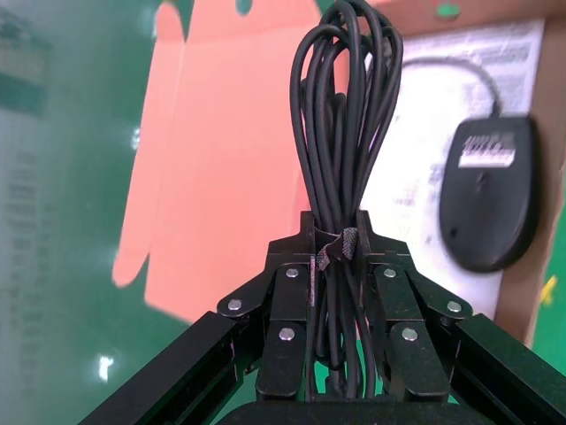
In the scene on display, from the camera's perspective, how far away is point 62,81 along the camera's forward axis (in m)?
0.656

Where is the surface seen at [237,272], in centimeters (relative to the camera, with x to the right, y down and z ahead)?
(-3.8, 5.1, 33.1)

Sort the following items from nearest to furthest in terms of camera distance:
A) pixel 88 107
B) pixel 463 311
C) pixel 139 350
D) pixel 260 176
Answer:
pixel 463 311, pixel 260 176, pixel 139 350, pixel 88 107

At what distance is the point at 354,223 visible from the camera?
15.6cm

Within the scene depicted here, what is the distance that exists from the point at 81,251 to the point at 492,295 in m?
0.552

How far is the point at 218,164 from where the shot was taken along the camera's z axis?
34.7 cm

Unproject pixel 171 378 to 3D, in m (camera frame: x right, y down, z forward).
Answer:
(-0.024, 0.036, 0.086)

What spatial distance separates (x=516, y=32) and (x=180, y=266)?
0.331 m

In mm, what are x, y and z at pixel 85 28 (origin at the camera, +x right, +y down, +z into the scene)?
(-307, -287, 626)

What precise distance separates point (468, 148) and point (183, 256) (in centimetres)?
26.6

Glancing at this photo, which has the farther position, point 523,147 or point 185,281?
point 185,281

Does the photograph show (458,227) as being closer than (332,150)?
No

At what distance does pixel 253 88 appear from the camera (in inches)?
12.80

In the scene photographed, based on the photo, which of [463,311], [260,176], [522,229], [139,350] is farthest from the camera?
[139,350]

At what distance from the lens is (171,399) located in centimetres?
8.5

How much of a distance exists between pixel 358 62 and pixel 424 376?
109mm

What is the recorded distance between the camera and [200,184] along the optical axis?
0.362m

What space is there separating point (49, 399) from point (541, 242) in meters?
0.711

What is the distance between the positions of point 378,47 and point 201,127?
0.251 metres

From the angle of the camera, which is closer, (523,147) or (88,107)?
(523,147)

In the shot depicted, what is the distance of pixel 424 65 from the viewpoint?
0.909ft

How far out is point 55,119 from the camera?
2.156 ft

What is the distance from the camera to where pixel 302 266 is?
0.411 ft
